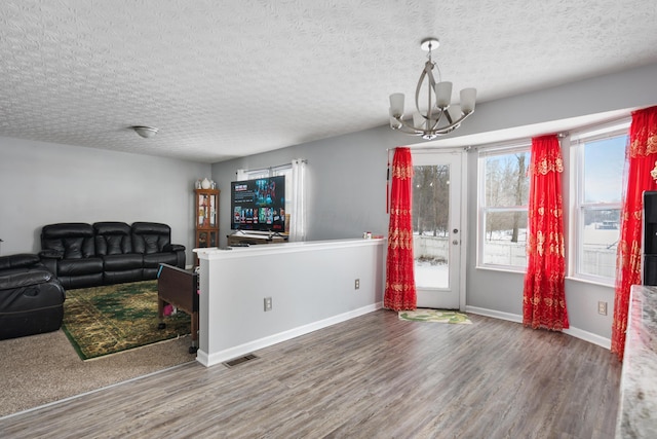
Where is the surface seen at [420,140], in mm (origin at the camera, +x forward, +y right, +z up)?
(4125, 1093, 941)

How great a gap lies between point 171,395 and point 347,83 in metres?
2.81

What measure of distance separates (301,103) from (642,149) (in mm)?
3027

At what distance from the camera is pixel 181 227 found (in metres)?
7.46

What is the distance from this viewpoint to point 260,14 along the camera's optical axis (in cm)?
208

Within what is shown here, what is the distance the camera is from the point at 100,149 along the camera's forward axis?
629 centimetres

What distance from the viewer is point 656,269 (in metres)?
2.38

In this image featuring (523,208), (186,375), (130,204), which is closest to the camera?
(186,375)

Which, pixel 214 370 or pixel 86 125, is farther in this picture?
pixel 86 125

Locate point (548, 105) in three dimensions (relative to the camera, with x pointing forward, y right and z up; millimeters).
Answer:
(3176, 2017, 1044)

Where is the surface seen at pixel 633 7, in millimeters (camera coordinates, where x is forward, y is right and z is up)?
(1978, 1742, 1206)

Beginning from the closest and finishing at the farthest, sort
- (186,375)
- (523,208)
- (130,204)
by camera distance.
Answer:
(186,375)
(523,208)
(130,204)

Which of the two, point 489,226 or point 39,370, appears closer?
point 39,370

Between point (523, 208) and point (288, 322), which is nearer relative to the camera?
point (288, 322)

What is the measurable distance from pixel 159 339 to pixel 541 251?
154 inches

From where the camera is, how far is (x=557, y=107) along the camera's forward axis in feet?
10.2

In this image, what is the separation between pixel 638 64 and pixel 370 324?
322cm

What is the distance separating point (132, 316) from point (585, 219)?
4.96 m

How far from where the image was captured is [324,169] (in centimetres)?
530

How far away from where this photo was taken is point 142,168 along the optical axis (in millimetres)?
6840

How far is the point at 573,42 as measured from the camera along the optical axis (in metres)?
2.37

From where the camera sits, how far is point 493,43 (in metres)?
2.39

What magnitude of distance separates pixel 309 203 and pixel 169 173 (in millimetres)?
3486
